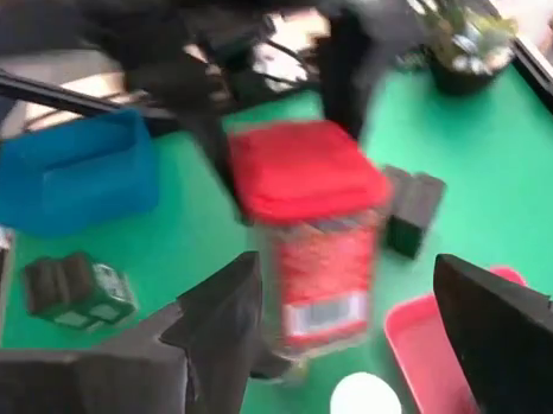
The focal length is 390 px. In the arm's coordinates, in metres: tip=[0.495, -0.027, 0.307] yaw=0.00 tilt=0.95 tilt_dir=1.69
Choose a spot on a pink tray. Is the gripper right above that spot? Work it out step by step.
Pink tray: pixel (413, 326)
Spot straight below the gripper: (360, 318)
Gap right in the picture ≈ 0.043 m
Gap up in the picture ≈ 0.062 m, after correcting for the viewing angle (in raw pixels, the point is below the landing spot)
Picture right, in the arm's axes = (cos(yaw), sin(yaw)) = (cos(0.00), sin(0.00)) = (1.000, 0.000)
Picture up, in the arm's axes = (-sin(yaw), cos(yaw)) = (0.000, 1.000)
Move = gap right × picture right + gap up × picture up = 0.043 × (1.000, 0.000) + 0.062 × (0.000, 1.000) = (0.043, 0.062) m
Target = tip + move = (0.495, -0.027) + (0.043, 0.062) = (0.538, 0.035) m
Distance to move = √(0.043² + 0.062²) = 0.075 m
Lined up (within 0.02 m)? 0.075 ≥ 0.02, so no
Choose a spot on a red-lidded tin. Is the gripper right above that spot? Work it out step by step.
Red-lidded tin: pixel (311, 184)
Spot straight below the gripper: (360, 318)
Gap right in the picture ≈ -0.012 m
Gap up in the picture ≈ 0.031 m
Picture right, in the arm's axes = (cos(yaw), sin(yaw)) = (cos(0.00), sin(0.00)) = (1.000, 0.000)
Picture up, in the arm's axes = (-sin(yaw), cos(yaw)) = (0.000, 1.000)
Move = gap right × picture right + gap up × picture up = -0.012 × (1.000, 0.000) + 0.031 × (0.000, 1.000) = (-0.012, 0.031) m
Target = tip + move = (0.495, -0.027) + (-0.012, 0.031) = (0.483, 0.004) m
Distance to move = √((-0.012)² + 0.031²) = 0.033 m
Lined up (within 0.02 m)? 0.033 ≥ 0.02, so no
